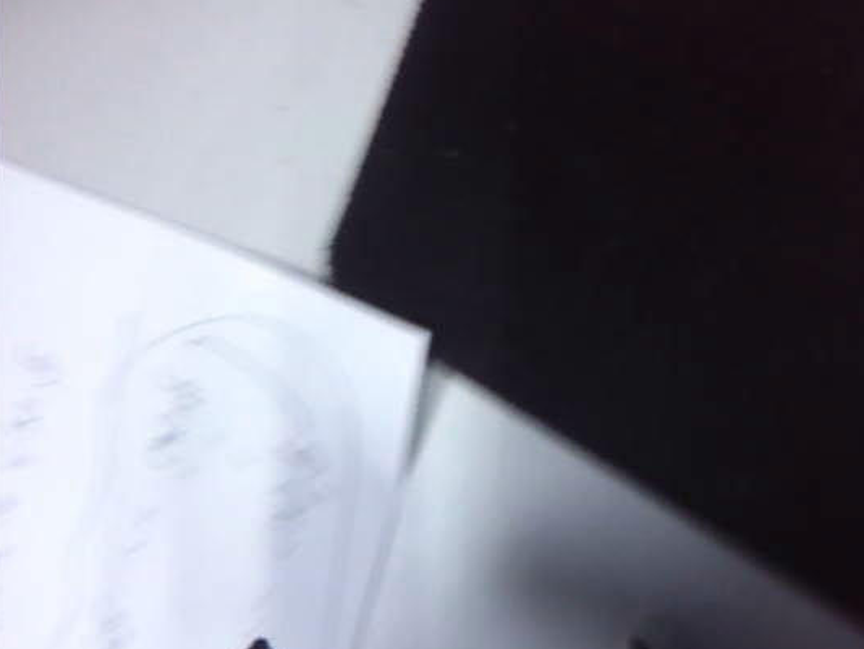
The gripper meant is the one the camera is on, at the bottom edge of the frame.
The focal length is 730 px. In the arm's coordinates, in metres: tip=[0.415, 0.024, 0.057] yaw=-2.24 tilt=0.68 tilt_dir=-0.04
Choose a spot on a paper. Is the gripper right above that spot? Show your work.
Paper: pixel (206, 410)
Where the gripper would land: (538, 587)
Offset right in the image ~ -0.074 m
Offset up in the image ~ 0.024 m
Image right, in the arm's axes = (cos(yaw), sin(yaw)) = (cos(-2.24), sin(-2.24)) = (-0.620, -0.784)
Image up, in the arm's axes = (-sin(yaw), cos(yaw)) = (0.784, -0.620)
Move = offset right * image right + offset up * image up = -0.074 * (-0.620, -0.784) + 0.024 * (0.784, -0.620) = (0.065, 0.043) m
New position = tip + move = (0.415, 0.024) + (0.065, 0.043) = (0.480, 0.067) m
Length of the move = sqrt(0.065**2 + 0.043**2) = 0.078 m
Lined up (within 0.02 m)? 0.078 >= 0.02, so no
